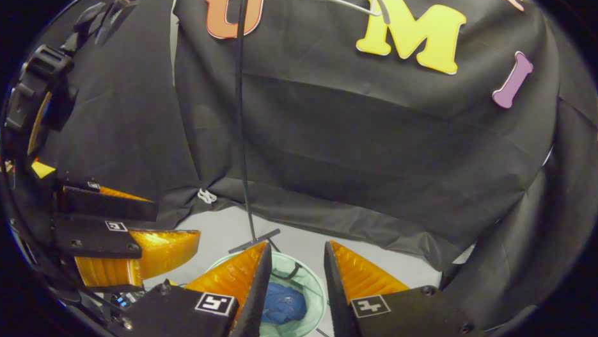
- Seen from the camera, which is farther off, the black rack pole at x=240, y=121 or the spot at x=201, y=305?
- the black rack pole at x=240, y=121
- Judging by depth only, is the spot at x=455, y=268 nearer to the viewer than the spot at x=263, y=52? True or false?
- false
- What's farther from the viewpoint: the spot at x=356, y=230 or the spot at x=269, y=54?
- the spot at x=356, y=230
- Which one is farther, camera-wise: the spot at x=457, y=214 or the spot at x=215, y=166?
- the spot at x=215, y=166
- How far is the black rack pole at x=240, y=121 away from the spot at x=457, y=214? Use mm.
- 1157 millimeters
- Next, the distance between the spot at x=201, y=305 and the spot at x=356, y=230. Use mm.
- 1295 millimeters
